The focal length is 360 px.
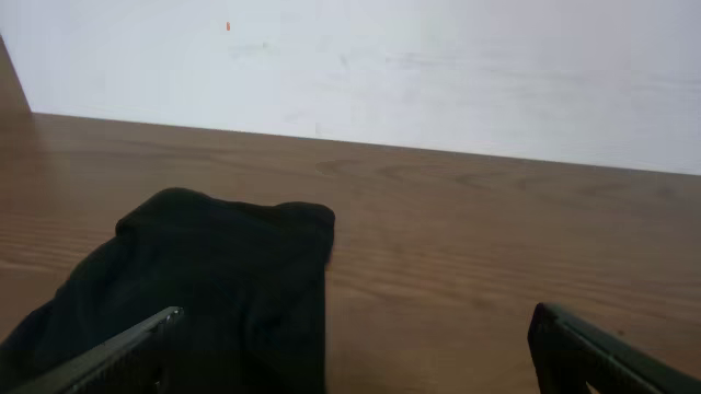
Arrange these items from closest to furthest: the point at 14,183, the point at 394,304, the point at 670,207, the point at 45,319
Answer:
1. the point at 45,319
2. the point at 394,304
3. the point at 14,183
4. the point at 670,207

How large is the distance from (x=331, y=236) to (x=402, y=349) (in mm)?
139

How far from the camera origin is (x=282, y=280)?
29.8 cm

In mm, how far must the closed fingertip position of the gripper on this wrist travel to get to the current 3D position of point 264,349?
170

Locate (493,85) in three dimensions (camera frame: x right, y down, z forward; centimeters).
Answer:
(22.1, -17.6, 55.6)

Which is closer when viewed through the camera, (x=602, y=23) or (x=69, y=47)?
(x=602, y=23)

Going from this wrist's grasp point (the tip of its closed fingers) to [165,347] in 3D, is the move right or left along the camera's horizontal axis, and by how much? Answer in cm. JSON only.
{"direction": "left", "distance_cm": 4.3}

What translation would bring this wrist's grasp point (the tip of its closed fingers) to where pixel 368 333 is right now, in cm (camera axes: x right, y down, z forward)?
(1.4, 7.6, 19.2)

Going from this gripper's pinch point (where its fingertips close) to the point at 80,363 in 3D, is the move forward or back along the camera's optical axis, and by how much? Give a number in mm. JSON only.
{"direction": "back", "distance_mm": 32}

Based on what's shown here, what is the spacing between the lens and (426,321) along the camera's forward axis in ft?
0.993

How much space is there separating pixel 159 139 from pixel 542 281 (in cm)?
57.1

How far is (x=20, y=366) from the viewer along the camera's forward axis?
0.217m

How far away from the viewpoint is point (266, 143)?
1.906ft

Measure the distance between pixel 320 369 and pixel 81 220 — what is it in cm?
31.3

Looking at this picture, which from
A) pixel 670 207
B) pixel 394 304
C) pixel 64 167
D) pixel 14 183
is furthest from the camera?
pixel 670 207

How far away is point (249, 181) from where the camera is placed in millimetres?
476

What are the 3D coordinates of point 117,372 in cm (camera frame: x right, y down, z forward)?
(-4.5, 3.4, 6.8)

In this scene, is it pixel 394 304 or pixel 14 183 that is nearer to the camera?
pixel 394 304

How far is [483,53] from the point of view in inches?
20.92

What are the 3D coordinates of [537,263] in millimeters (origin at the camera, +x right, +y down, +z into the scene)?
(199, 71, 382)

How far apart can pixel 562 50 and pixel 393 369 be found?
20.37 inches

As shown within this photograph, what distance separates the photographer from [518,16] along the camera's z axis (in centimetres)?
50.4

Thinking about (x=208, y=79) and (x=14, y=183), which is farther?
(x=208, y=79)

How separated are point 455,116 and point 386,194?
209 millimetres

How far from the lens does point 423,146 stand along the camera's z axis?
0.614 m

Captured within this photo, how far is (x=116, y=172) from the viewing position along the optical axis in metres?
0.467

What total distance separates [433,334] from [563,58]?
0.473 meters
